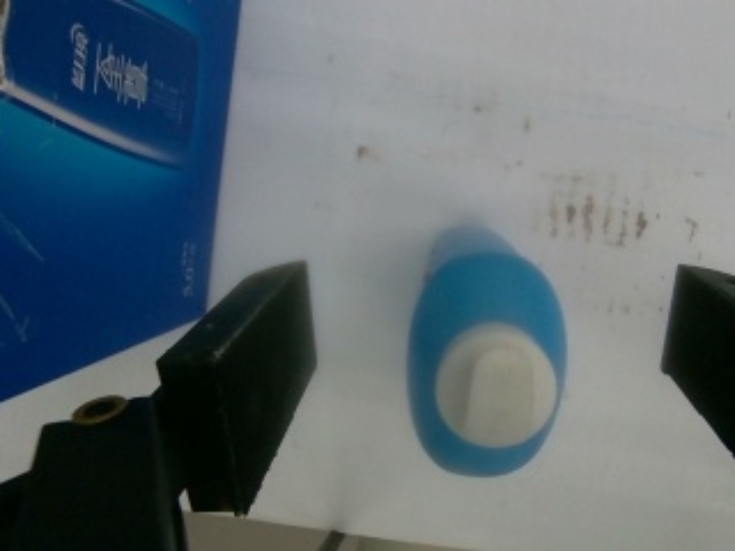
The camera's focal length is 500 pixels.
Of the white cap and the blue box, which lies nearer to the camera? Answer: The white cap
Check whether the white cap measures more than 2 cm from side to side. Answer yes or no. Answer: Yes
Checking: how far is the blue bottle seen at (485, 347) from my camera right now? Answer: 12.9 cm
